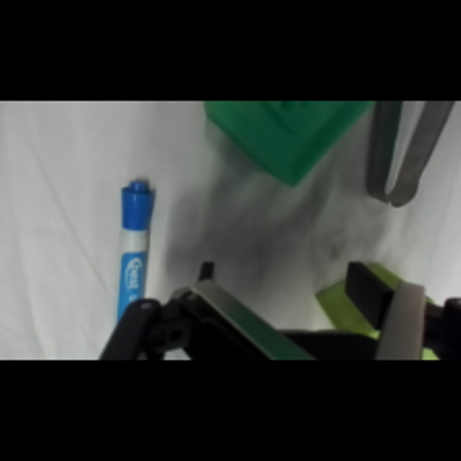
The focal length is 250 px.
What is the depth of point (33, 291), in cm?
18.0
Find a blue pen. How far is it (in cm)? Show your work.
Pixel: (138, 200)
Endpoints: (122, 250), (146, 251)
Span in the image = sqrt((146 - 122)**2 + (251 - 250)**2) = 24 px
Real span ~ 1.5 cm
Depth = focal length * real span / span in the image = 250 * 1.5 / 24 = 15.6 cm
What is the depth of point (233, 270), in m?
0.19
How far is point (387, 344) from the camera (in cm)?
7.3
